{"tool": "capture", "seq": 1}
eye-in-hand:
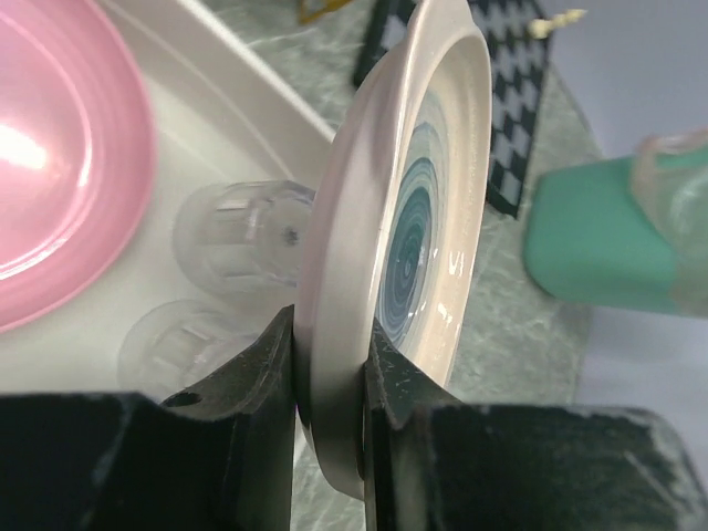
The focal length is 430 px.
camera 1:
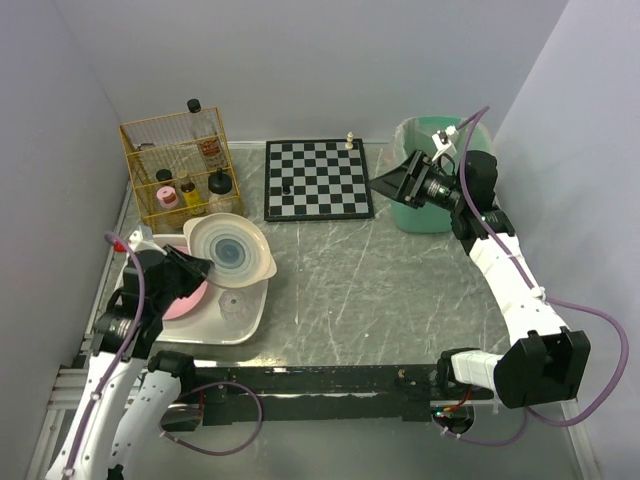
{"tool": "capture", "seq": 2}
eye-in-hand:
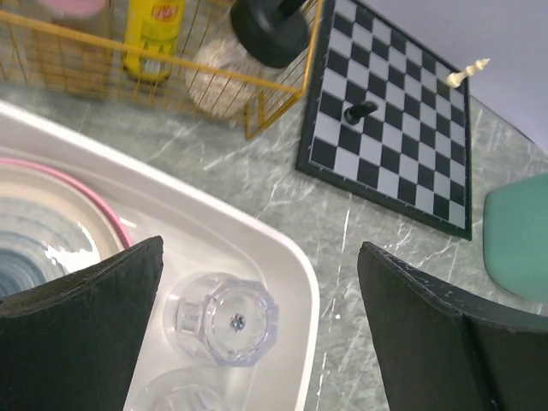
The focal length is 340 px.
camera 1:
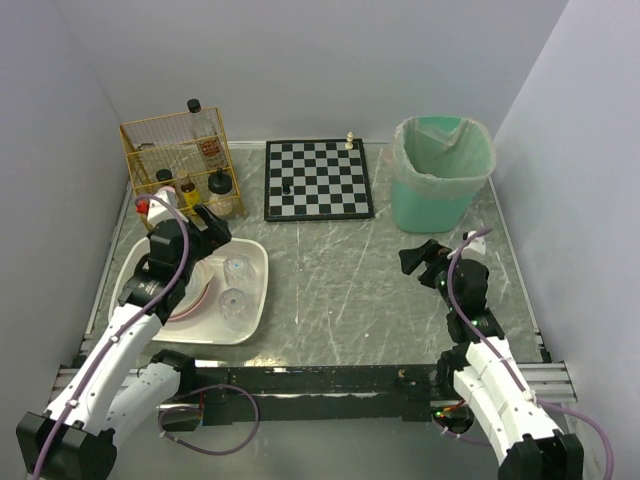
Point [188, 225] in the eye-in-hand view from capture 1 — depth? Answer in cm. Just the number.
28.9
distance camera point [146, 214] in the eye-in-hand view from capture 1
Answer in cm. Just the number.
28.7
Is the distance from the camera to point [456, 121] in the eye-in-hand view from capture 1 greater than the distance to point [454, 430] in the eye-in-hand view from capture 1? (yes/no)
yes
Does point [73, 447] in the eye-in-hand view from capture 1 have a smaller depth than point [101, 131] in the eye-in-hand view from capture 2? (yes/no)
yes
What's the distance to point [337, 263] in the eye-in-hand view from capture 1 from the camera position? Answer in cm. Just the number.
9.9
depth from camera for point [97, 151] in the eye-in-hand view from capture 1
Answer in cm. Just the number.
22.9
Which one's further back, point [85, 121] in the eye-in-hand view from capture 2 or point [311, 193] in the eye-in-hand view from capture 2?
point [311, 193] in the eye-in-hand view from capture 2
